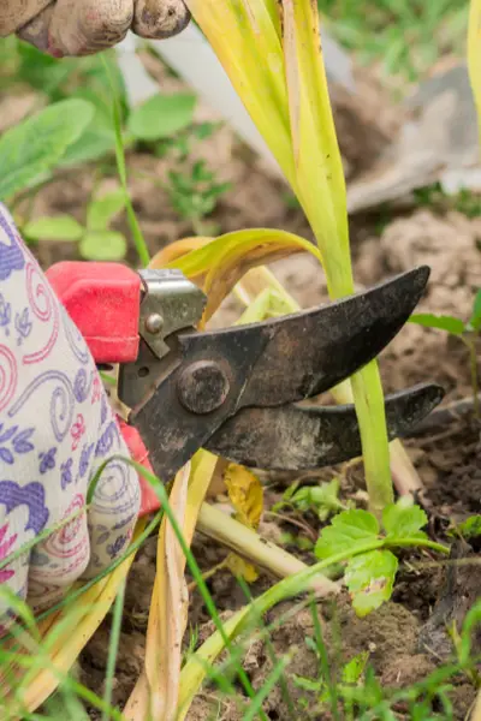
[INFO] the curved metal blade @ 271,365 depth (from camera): 54.4cm
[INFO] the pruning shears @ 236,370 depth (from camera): 54.1cm
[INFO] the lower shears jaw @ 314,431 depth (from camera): 56.8cm
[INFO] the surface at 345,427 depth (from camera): 57.6cm
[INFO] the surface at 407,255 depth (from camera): 80.4cm
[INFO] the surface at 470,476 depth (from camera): 61.9cm
